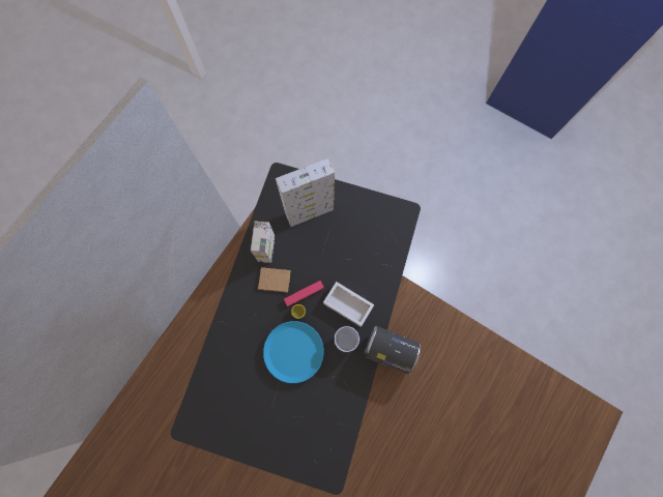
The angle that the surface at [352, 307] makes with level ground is 0 deg.
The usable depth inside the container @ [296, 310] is 1.4 cm.
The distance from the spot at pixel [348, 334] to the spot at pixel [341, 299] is 8.4 cm.
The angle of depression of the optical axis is 75 deg.
